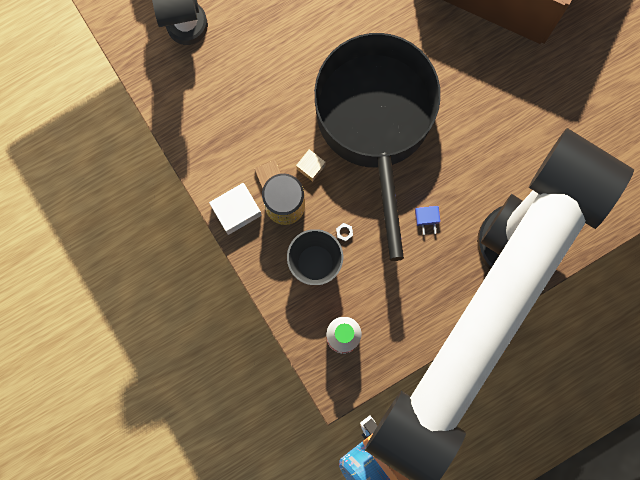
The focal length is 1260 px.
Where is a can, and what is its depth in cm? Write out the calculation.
Pixel: (283, 198)
Endpoints: (264, 205), (303, 192)
Apparent size = √((303 − 264)² + (205 − 192)²) = 41 px
Real size ≈ 6.4 cm
Depth = focal length × real size ÷ apparent size = 1260 × 6.4 ÷ 41 = 196.7 cm
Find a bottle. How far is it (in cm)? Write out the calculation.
Pixel: (343, 335)
Endpoints: (343, 317), (343, 352)
Apparent size = 352 − 317 = 35 px
Real size ≈ 5.4 cm
Depth = focal length × real size ÷ apparent size = 1260 × 5.4 ÷ 35 = 194.4 cm
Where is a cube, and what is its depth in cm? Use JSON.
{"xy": [310, 165], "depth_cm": 205.6}
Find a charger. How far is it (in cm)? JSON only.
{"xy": [427, 217], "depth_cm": 205.7}
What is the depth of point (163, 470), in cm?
262.4
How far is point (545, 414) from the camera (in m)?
2.637
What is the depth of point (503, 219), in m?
1.936
